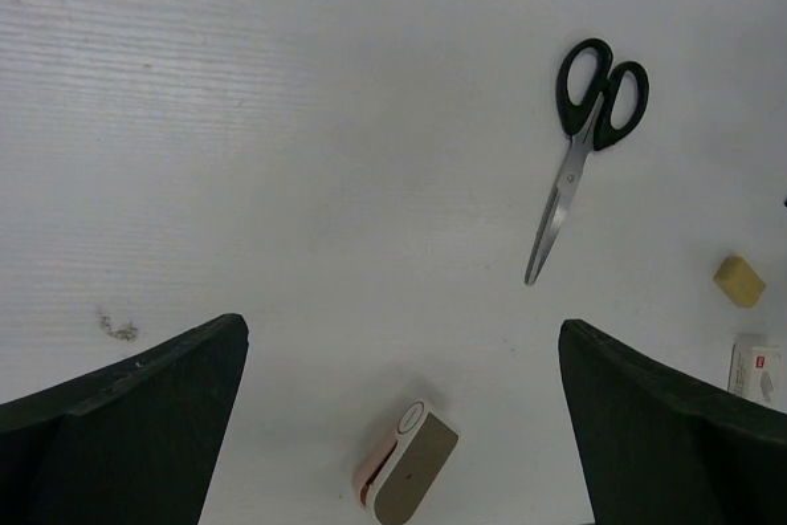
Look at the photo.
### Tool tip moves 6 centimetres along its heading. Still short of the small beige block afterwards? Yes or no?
yes

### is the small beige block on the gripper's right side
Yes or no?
yes

